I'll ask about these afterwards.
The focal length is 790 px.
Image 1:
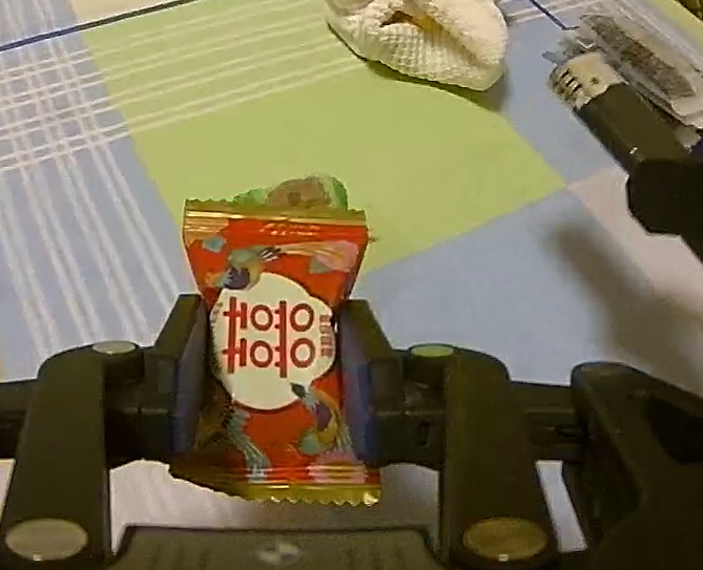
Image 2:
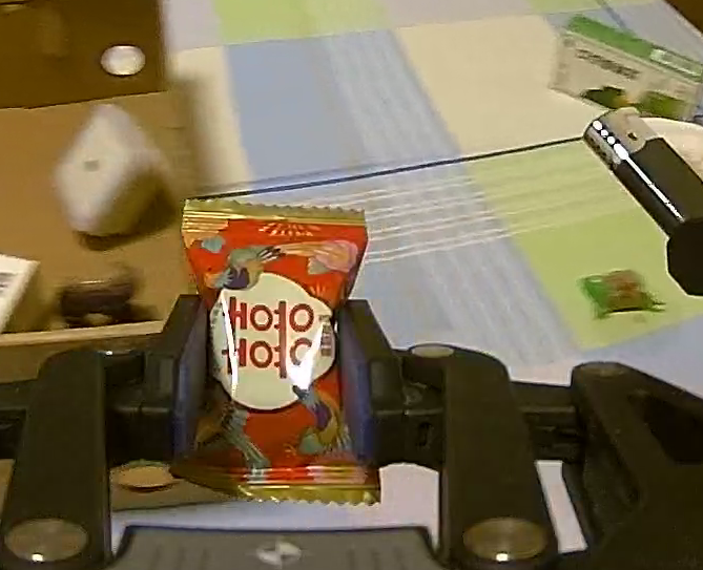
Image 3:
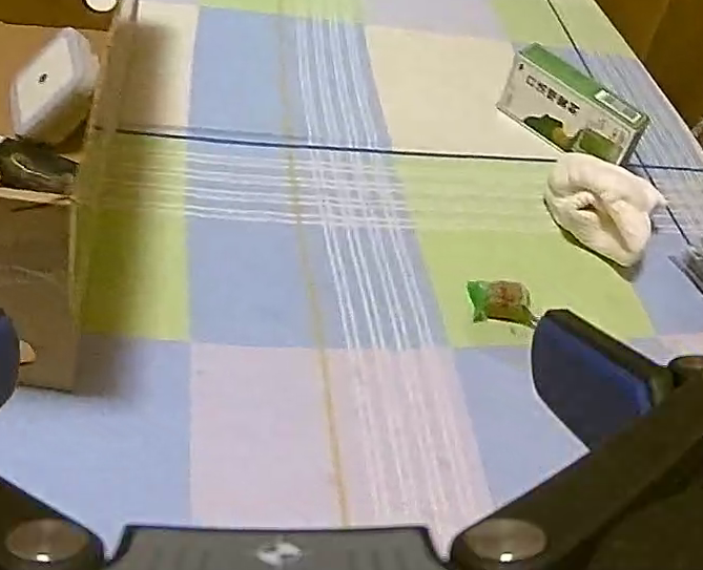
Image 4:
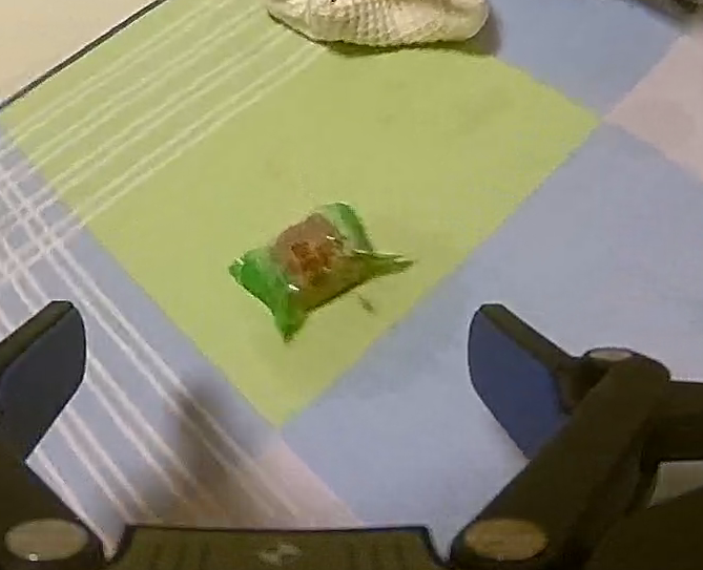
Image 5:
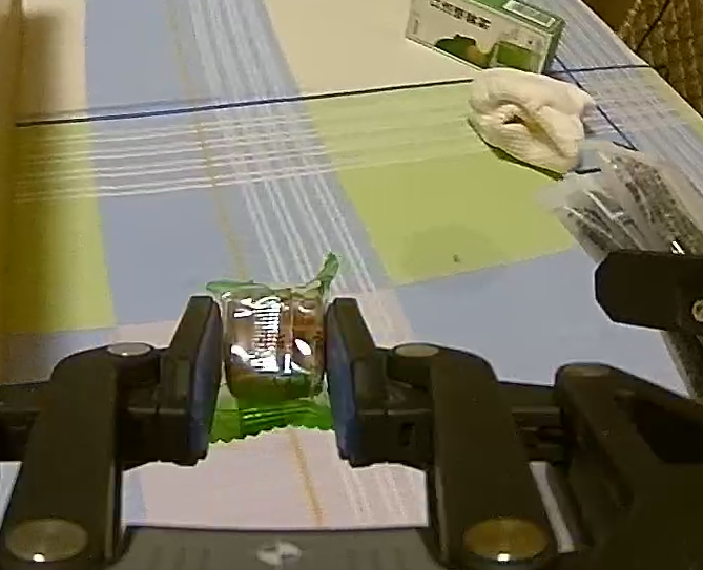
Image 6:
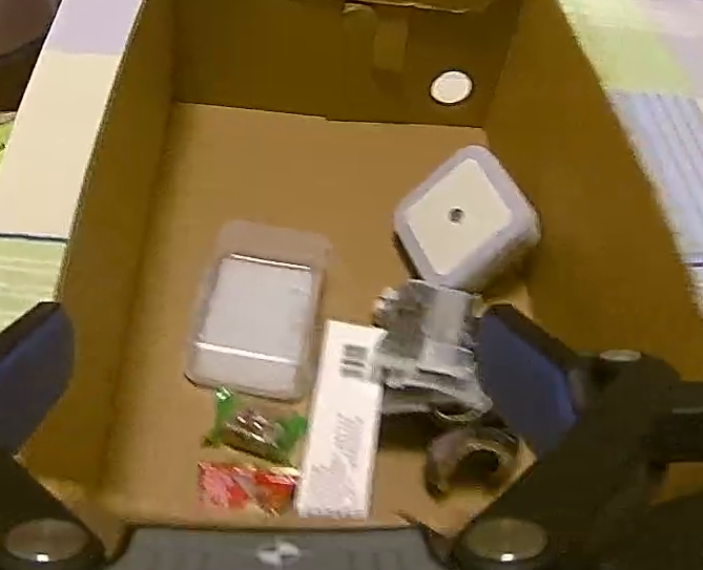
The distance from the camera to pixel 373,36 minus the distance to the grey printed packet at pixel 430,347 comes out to 12.2 centimeters.
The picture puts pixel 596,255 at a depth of 34.4 centimeters.
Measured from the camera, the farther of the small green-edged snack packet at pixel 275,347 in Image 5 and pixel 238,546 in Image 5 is the small green-edged snack packet at pixel 275,347 in Image 5.
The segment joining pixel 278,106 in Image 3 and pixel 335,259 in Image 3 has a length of 15.2 centimeters.
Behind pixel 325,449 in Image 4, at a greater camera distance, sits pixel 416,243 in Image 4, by 3.2 centimeters.
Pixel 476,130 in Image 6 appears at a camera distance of 51.0 centimeters.
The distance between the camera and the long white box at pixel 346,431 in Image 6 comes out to 31.3 centimeters.
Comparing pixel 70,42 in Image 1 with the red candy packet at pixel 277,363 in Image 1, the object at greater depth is pixel 70,42 in Image 1.
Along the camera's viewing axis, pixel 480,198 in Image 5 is 48.7 centimeters out.
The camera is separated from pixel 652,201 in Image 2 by 19.4 centimeters.
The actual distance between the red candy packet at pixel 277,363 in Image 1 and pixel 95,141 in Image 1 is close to 18.4 centimeters.
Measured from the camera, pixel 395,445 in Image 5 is 10.2 centimeters away.
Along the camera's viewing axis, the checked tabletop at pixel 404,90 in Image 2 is 58.5 centimeters out.
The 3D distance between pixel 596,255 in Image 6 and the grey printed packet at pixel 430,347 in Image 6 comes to 8.7 centimeters.
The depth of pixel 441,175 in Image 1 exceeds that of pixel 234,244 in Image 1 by 14.6 centimeters.
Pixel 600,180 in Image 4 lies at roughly 24.1 centimeters from the camera.
